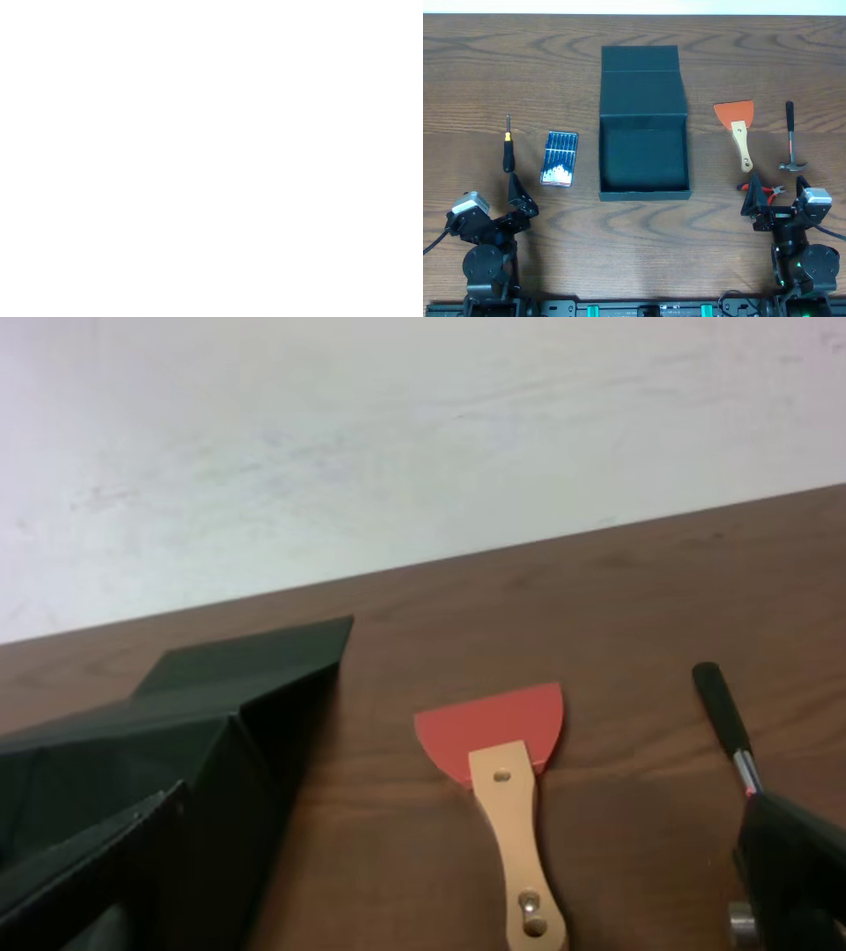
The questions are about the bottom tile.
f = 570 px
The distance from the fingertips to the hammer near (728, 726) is eleven inches.
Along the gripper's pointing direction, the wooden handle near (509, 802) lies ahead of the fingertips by six inches.
